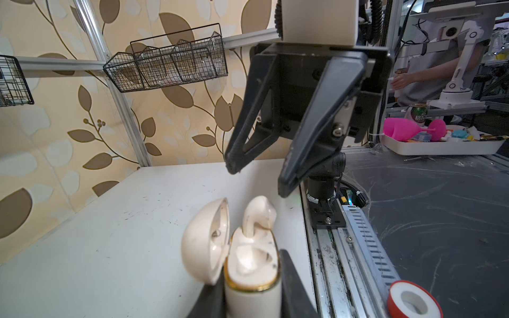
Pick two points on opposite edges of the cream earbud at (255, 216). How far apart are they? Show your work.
Physical span ≈ 1.8 cm
Opposite edges: (244, 214), (275, 220)
Apparent span = √((275 - 244)² + (220 - 214)²) = 32 px
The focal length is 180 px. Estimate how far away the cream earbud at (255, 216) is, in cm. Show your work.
Distance from the camera = focal length · physical span / apparent span = 180 · 1.8 / 32 = 10.1 cm
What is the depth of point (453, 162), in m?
0.512
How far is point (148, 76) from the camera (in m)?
0.663
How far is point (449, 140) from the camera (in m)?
0.572
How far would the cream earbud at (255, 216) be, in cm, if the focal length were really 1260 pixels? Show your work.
Distance from the camera = focal length · physical span / apparent span = 1260 · 1.8 / 32 = 70.9 cm
